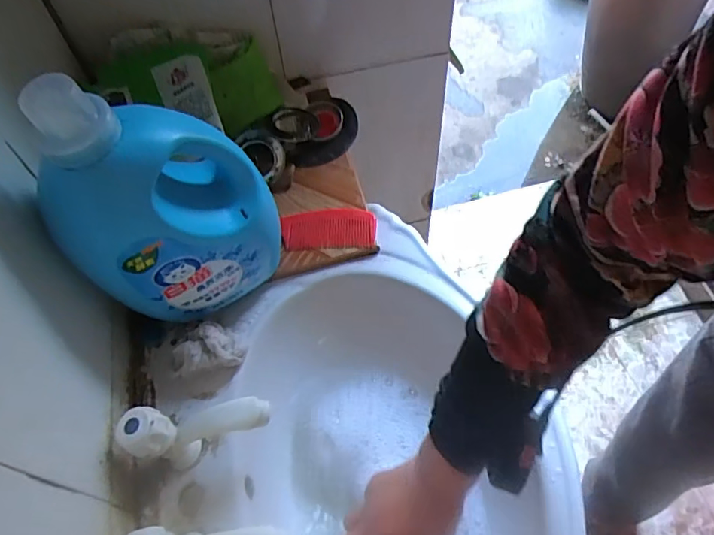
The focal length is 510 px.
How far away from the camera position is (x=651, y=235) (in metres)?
0.257

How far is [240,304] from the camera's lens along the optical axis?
0.591 metres

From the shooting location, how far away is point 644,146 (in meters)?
0.246

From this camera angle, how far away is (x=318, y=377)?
58.6 cm

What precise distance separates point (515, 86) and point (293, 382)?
1774mm

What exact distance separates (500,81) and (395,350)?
1716mm

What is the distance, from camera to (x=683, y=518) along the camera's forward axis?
41.73 inches

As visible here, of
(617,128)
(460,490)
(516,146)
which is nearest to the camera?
(617,128)

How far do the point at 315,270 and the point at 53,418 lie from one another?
0.977 ft

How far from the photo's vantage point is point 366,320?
0.597m

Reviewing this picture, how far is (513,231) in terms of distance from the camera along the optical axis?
150.5 centimetres

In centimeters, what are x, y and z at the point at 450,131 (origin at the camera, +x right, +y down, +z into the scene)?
(34.2, -49.9, 186.1)

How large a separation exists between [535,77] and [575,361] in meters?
1.885

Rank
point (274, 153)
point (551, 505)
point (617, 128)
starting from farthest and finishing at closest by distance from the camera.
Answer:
point (274, 153)
point (551, 505)
point (617, 128)

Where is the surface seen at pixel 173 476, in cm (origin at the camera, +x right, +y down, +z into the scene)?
(-17.8, 20.3, 49.2)

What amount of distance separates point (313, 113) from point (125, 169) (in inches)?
14.41

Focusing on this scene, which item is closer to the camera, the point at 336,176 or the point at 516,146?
the point at 336,176

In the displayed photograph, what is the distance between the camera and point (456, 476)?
42.5 cm

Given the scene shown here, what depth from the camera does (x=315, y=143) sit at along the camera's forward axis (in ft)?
2.238

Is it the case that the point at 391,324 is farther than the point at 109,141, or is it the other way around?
the point at 391,324

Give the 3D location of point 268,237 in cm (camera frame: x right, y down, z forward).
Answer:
(-9.4, -3.2, 53.9)

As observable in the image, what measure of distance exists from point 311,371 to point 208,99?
33.7 cm

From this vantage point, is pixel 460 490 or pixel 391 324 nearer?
pixel 460 490
